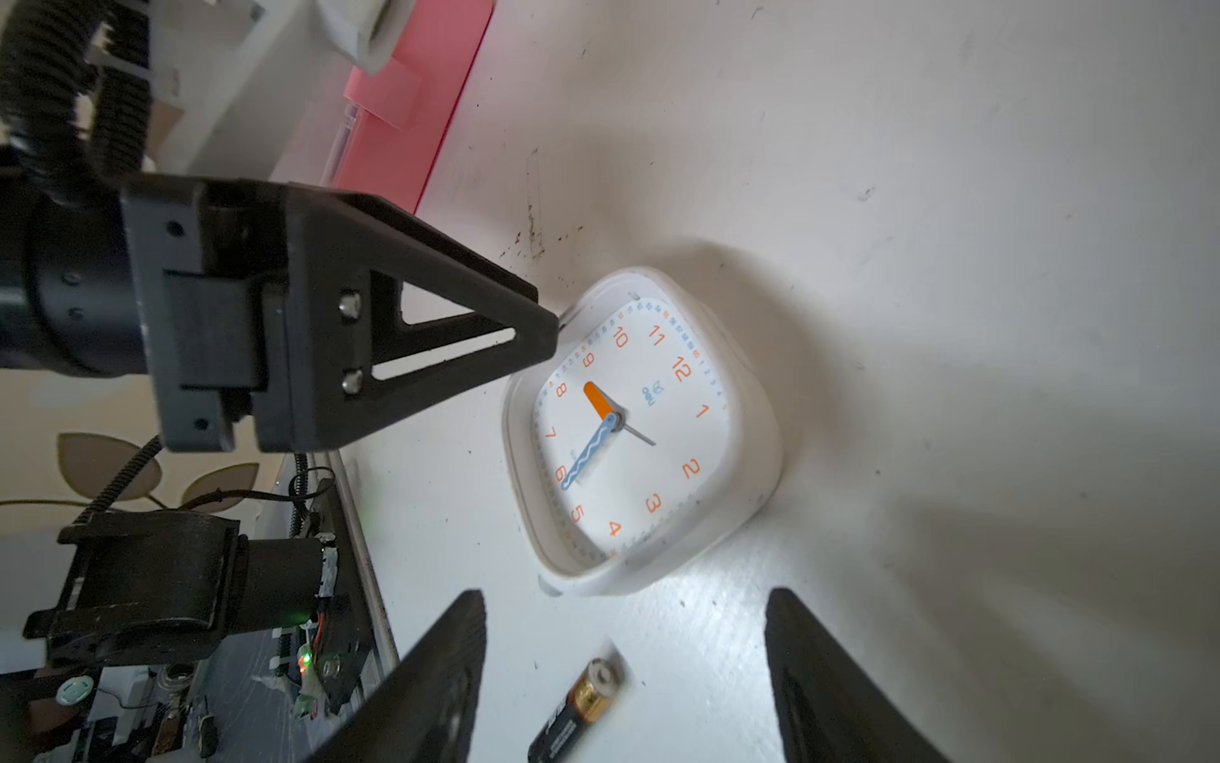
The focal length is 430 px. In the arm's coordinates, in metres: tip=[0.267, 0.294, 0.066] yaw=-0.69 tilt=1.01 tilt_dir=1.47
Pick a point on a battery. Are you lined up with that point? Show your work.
Battery: pixel (581, 704)
Going straight down, the gripper lands at: (738, 592)
Offset right in the picture ≈ -0.061 m
Offset up in the picture ≈ -0.040 m
Picture right, in the arm's axes = (cos(yaw), sin(yaw)) = (cos(-0.69), sin(-0.69)) = (0.771, -0.637)
Picture up, in the arm's axes = (-sin(yaw), cos(yaw)) = (0.637, 0.771)
Move = offset right · picture right + offset up · picture up = -0.061 · (0.771, -0.637) + (-0.040) · (0.637, 0.771) = (-0.073, 0.008) m
New position = tip + move = (0.267, 0.294) + (-0.073, 0.008) = (0.194, 0.302) m
Length of the move = √((-0.073)² + 0.008²) = 0.073 m
Lined up (within 0.02 m)? 0.073 ≥ 0.02, so no
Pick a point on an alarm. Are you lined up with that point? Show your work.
Alarm: pixel (634, 429)
Going straight down, the gripper lands at: (738, 592)
Offset right in the picture ≈ -0.023 m
Offset up in the picture ≈ 0.048 m
Picture right, in the arm's axes = (cos(yaw), sin(yaw)) = (cos(-0.69), sin(-0.69)) = (0.771, -0.637)
Picture up, in the arm's axes = (-sin(yaw), cos(yaw)) = (0.637, 0.771)
Move = offset right · picture right + offset up · picture up = -0.023 · (0.771, -0.637) + 0.048 · (0.637, 0.771) = (0.013, 0.052) m
New position = tip + move = (0.267, 0.294) + (0.013, 0.052) = (0.280, 0.346) m
Length of the move = √(0.013² + 0.052²) = 0.054 m
Lined up (within 0.02 m)? 0.054 ≥ 0.02, so no
